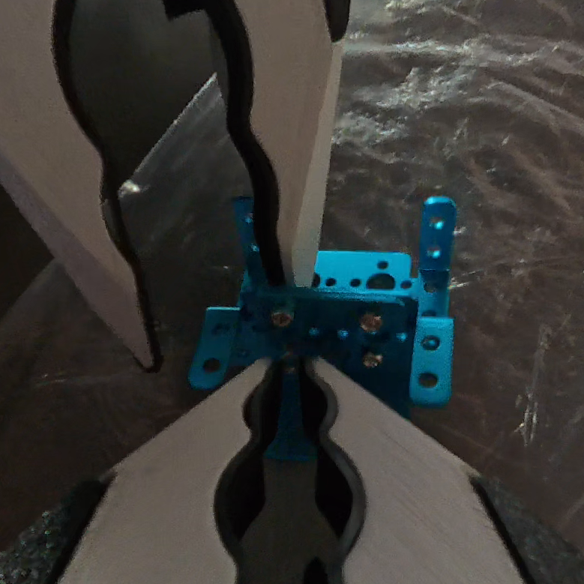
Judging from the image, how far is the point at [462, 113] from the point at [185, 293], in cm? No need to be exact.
10 centimetres
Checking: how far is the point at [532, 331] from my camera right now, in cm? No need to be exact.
17 centimetres
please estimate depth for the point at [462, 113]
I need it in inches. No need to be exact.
8 inches
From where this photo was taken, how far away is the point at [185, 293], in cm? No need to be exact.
18 centimetres
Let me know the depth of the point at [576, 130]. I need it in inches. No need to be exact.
8 inches
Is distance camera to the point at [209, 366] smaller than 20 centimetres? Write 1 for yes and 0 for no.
1
